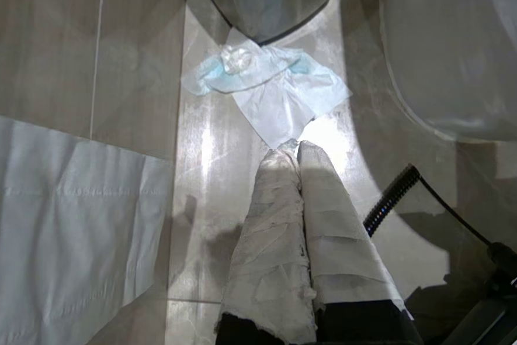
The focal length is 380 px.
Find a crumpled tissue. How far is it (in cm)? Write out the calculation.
Location: (270, 90)
Endpoints: (246, 117), (293, 49)
Size in pixels = sqrt((293 - 246)^2 + (117 - 49)^2) = 83 px
Real size: about 14.1 cm
Distance = focal length * real size / size in pixels = 380 * 14.1 / 83 = 64.6 cm
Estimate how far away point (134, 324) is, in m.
0.493
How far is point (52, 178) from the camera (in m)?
0.154
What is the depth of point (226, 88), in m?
0.640
